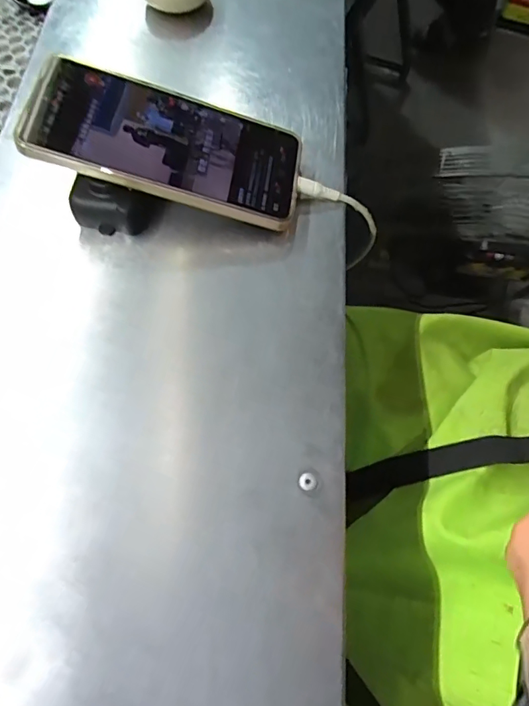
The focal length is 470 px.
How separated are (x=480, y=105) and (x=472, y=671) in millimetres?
1712

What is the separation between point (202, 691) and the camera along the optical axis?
0.678ft

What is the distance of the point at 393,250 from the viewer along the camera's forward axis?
0.851 m

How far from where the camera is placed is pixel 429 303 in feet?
3.360

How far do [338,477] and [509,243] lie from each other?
56.8 cm

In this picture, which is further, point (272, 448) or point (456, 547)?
point (456, 547)

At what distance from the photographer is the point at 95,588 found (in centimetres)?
22.3

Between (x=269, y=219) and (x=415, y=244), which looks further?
(x=415, y=244)

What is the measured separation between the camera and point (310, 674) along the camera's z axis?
8.30 inches

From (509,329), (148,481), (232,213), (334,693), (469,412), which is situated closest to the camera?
(334,693)

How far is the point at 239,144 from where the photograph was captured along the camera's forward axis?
0.989 ft

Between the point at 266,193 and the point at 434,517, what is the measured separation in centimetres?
24.8

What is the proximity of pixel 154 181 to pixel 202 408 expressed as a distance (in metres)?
0.135

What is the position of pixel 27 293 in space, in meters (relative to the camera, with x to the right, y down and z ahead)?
(-0.146, -0.037, 0.286)

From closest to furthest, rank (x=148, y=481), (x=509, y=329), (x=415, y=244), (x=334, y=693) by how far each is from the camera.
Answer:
(x=334, y=693)
(x=148, y=481)
(x=509, y=329)
(x=415, y=244)

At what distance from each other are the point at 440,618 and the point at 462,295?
0.785 metres

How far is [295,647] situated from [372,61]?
1.602 m

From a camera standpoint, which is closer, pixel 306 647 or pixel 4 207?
pixel 306 647

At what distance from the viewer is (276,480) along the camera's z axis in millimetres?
245

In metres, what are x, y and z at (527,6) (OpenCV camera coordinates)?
(0.882, -1.161, 1.553)

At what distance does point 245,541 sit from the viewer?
0.766ft

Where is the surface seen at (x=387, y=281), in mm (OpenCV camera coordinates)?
(256, -149, 966)

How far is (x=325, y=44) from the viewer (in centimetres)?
37.4
